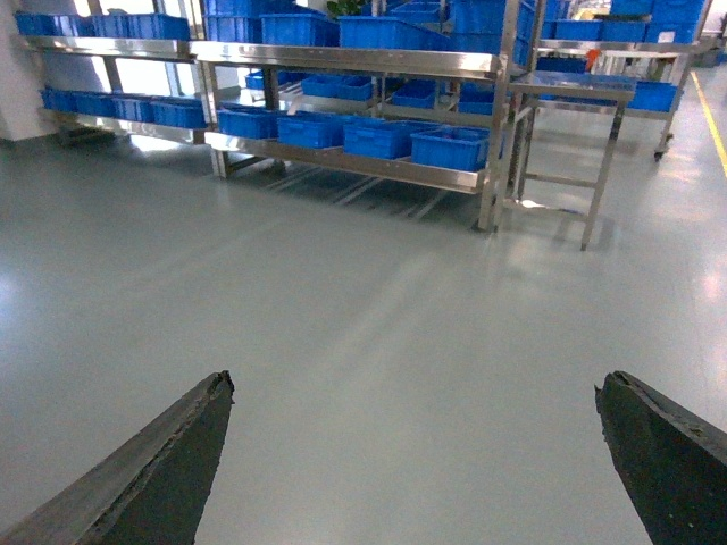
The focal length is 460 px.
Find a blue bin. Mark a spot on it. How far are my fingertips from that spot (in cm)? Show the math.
Where the fingertips would meet: pixel (412, 385), depth: about 10.1 cm
Blue bin: pixel (452, 148), depth: about 230.2 cm
Forward = object depth - fingertip depth = 230.2 - 10.1 = 220.1 cm
Right of the fingertips: about 39.7 cm
Down from the fingertips: about -70.5 cm
Straight-line distance = sqrt(forward^2 + right^2 + down^2) = sqrt(220.1^2 + 39.7^2 + (-70.5)^2) = 234.5 cm
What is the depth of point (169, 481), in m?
0.07
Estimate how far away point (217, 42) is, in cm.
262.4
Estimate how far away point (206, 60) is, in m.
2.75
